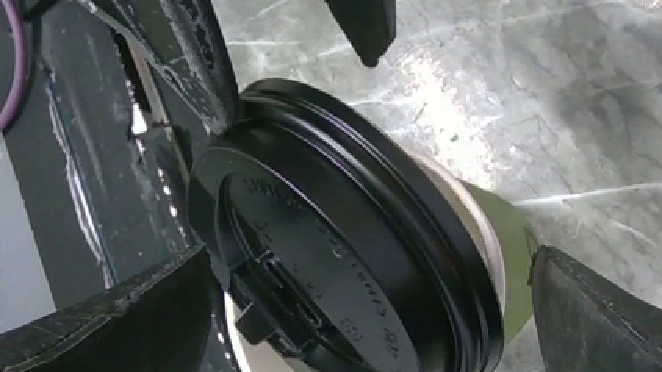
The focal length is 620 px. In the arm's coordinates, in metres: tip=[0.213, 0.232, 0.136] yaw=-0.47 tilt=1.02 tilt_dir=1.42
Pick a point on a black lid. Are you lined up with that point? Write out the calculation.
Black lid: pixel (348, 264)
Spot straight below the gripper: (371, 260)
Offset right in the picture ≈ 0.008 m (measured parallel to the ground, though from here the point appears left of the landing spot)
Offset up in the picture ≈ 0.000 m
Picture right, in the arm's axes = (cos(yaw), sin(yaw)) = (cos(-0.47), sin(-0.47)) = (0.892, -0.453)
Picture up, in the arm's axes = (-sin(yaw), cos(yaw)) = (0.453, 0.892)
Move = offset right · picture right + offset up · picture up = 0.008 · (0.892, -0.453) + 0.000 · (0.453, 0.892) = (0.007, -0.004) m
New position = tip + move = (0.213, 0.232) + (0.007, -0.004) = (0.220, 0.228) m
Distance to move = √(0.007² + (-0.004)²) = 0.008 m
Lined up (within 0.02 m)? 0.008 < 0.02, so yes
